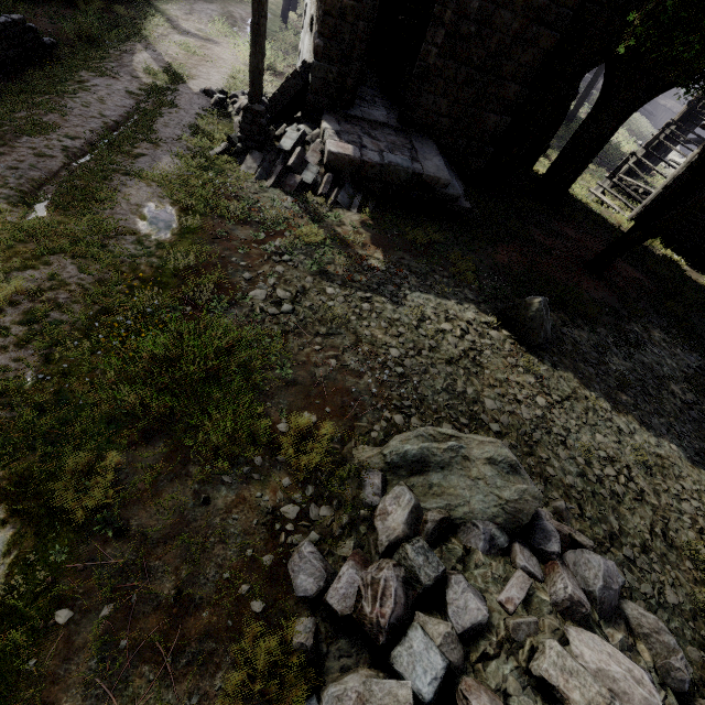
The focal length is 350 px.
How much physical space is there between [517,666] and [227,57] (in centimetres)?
1843

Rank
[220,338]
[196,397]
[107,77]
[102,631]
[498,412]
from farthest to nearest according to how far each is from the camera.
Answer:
[107,77] > [498,412] > [220,338] > [196,397] > [102,631]

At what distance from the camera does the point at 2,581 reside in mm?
2961

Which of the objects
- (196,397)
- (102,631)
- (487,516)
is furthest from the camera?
(196,397)

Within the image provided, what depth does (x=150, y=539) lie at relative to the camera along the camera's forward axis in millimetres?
3492

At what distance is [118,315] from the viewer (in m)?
4.86

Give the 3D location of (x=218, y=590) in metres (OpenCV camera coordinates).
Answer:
(-1.28, 2.29, 3.38)

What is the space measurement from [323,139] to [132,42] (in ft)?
27.1

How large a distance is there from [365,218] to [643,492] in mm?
7935

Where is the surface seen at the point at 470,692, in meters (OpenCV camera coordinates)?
(1.00, 2.87, 2.97)

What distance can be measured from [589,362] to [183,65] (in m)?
14.8

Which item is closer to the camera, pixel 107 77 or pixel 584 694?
pixel 584 694

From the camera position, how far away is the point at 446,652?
3.11 meters

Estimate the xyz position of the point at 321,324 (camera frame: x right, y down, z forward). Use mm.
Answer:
(-542, -485, 6090)

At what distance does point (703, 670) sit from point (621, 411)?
408cm

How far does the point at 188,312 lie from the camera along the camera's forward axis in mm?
5445

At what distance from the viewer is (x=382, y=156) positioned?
362 inches

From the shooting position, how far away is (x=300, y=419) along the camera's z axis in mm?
4633

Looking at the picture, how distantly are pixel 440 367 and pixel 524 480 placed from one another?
8.11 feet

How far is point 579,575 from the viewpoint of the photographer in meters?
4.01

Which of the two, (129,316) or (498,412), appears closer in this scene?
(129,316)

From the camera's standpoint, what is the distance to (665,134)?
54.9 feet
